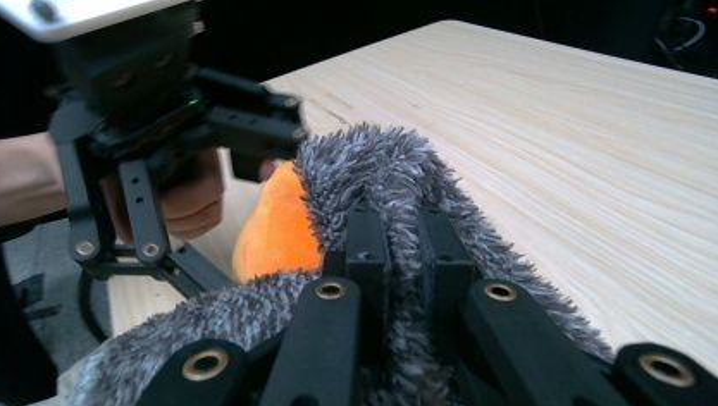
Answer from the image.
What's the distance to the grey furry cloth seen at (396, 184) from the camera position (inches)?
Approximately 4.3 in.

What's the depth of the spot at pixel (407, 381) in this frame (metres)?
That's 0.075 m.

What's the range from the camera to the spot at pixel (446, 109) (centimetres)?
It's about 42.4 cm away.

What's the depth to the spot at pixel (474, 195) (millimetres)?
Around 308 mm.

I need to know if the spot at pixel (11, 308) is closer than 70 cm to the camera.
yes

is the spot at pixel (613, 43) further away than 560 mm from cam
yes

